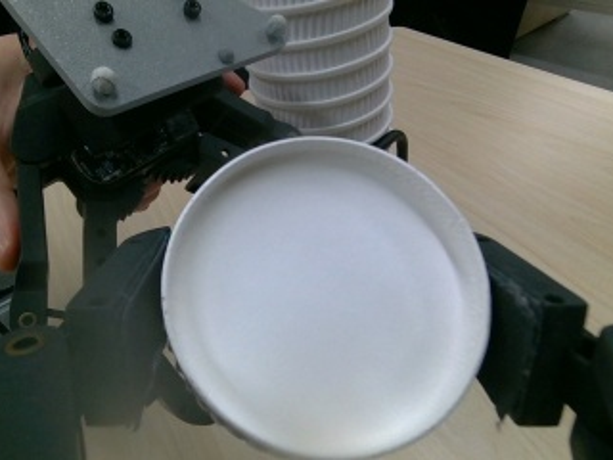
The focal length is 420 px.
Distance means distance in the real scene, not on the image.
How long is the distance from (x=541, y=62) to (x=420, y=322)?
6.799 ft

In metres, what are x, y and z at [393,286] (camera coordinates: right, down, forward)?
(0.017, 0.011, 0.083)

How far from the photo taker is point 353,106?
0.690ft

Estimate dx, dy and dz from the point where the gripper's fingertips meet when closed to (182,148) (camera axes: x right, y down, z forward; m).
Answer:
(-0.045, -0.040, 0.044)

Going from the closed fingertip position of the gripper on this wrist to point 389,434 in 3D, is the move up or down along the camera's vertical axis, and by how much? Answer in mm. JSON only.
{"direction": "down", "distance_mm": 28}

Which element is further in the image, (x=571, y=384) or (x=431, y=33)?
(x=431, y=33)

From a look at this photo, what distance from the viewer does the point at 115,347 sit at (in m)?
0.066

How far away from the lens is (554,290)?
0.079 metres

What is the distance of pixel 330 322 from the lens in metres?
0.080

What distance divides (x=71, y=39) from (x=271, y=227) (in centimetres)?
7.6

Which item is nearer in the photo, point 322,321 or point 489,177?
point 322,321

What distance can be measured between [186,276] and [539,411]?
0.227 feet

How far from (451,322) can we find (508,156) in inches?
14.58

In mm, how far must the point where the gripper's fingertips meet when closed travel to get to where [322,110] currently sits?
117

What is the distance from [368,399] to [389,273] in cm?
2.4

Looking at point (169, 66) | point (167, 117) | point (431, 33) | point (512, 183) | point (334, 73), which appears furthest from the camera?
point (431, 33)

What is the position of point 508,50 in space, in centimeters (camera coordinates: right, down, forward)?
(66.7, -59.7, 145.1)

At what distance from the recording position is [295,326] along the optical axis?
79mm

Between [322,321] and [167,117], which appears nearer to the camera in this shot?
[322,321]

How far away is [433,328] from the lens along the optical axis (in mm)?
82

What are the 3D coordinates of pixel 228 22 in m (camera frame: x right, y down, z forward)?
(-0.025, -0.065, 0.128)

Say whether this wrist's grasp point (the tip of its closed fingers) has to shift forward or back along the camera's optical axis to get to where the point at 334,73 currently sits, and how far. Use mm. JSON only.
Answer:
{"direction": "forward", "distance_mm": 82}

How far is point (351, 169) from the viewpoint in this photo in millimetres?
87

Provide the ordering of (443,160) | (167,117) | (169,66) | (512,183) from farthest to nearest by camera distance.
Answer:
1. (443,160)
2. (512,183)
3. (167,117)
4. (169,66)

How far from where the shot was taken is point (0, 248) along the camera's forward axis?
5.25 inches

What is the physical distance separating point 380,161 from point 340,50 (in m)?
0.125

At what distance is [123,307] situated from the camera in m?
0.068
